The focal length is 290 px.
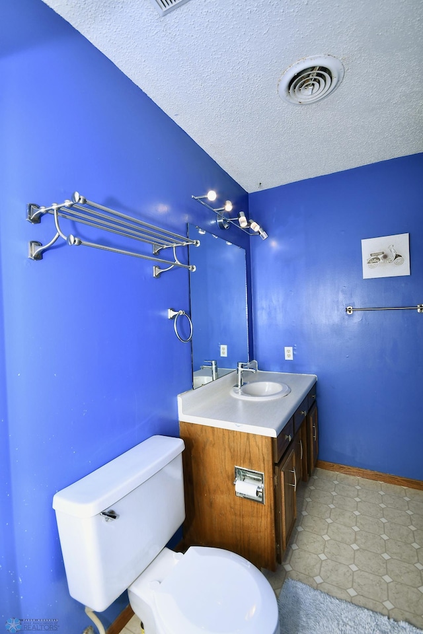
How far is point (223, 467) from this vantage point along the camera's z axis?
1.47 meters

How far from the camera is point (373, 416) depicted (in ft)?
7.27

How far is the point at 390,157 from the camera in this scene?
211cm

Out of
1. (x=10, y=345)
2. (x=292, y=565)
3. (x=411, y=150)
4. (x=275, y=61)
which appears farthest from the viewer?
(x=411, y=150)

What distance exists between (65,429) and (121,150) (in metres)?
1.17

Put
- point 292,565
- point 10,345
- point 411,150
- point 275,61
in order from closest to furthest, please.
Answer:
point 10,345, point 275,61, point 292,565, point 411,150

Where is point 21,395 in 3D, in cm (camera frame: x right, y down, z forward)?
(-58, 24, 88)

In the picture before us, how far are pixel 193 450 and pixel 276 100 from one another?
1.87m

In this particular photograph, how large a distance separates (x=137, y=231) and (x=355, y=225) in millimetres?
1750

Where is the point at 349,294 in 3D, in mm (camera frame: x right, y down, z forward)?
(1082, -173, 2268)

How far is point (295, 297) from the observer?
247 cm

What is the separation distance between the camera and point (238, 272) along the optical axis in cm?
245

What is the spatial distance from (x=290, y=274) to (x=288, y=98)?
130 cm

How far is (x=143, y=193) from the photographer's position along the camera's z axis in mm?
1405

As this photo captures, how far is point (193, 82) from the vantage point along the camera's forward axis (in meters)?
1.36

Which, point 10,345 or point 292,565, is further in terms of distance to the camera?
point 292,565

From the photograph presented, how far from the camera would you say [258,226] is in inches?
90.6

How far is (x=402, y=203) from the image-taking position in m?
2.10

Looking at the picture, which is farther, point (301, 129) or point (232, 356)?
point (232, 356)

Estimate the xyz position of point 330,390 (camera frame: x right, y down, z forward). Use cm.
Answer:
(97, 60, 235)

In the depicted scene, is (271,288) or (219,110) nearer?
(219,110)

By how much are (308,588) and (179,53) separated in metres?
2.46

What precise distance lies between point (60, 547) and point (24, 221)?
3.55ft
